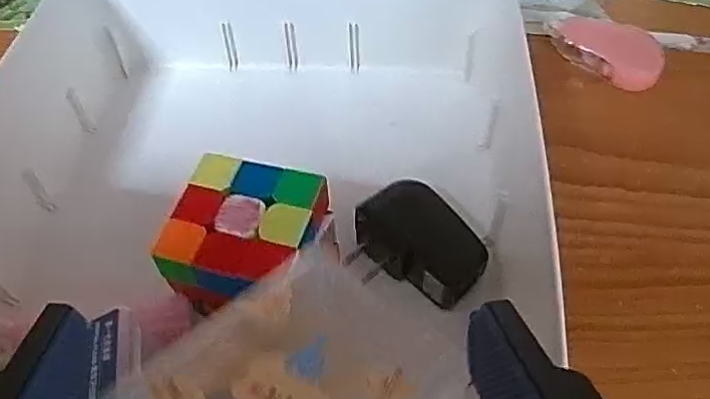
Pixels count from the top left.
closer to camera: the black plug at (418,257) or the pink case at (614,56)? black plug
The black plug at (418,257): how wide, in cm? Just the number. 4.1
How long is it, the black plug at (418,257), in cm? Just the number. 6.1
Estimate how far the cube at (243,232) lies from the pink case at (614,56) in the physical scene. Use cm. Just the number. 25.5
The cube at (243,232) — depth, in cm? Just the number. 23.4
